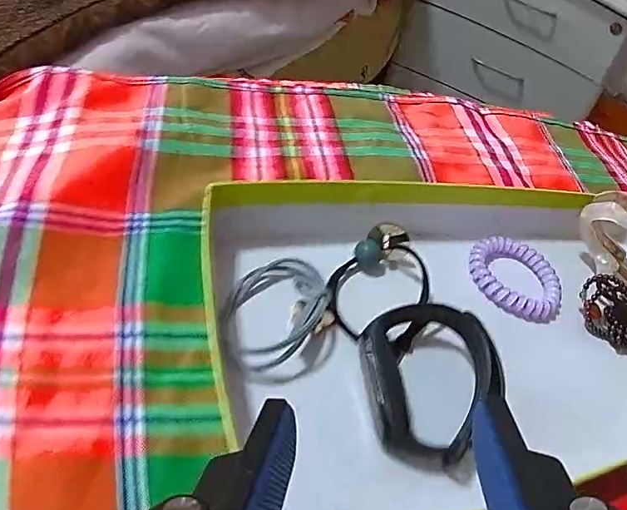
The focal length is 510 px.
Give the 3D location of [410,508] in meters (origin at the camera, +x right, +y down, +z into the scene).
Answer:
(0.033, 0.091, 0.166)

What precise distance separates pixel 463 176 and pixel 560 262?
80mm

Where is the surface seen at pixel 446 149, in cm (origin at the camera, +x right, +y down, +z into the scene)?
(8.5, -7.0, 32.1)

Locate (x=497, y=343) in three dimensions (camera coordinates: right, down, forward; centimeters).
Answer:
(8.5, 4.1, 22.5)

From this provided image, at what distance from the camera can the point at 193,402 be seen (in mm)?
183

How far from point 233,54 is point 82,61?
17.9 centimetres

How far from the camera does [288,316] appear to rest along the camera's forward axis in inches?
8.47

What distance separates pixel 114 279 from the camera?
210 millimetres

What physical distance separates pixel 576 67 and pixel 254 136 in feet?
2.46

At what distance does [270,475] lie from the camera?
0.317ft

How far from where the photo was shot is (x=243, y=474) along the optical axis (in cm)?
9.0

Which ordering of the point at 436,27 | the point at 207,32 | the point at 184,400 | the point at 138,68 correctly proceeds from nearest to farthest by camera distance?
the point at 184,400 < the point at 138,68 < the point at 207,32 < the point at 436,27

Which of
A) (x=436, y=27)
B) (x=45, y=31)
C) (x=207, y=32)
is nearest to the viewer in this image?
(x=45, y=31)

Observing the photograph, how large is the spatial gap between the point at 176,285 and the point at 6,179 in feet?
0.39

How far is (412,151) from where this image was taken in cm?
31.1

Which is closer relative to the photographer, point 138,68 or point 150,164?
point 150,164

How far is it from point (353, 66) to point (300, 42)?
0.775ft

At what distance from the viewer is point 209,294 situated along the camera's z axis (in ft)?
0.59

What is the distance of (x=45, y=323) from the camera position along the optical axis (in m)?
0.19

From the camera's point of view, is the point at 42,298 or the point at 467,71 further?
the point at 467,71

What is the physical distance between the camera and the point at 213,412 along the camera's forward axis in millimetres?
182

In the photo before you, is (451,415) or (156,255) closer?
(451,415)

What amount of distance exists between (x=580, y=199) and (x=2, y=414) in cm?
31.4
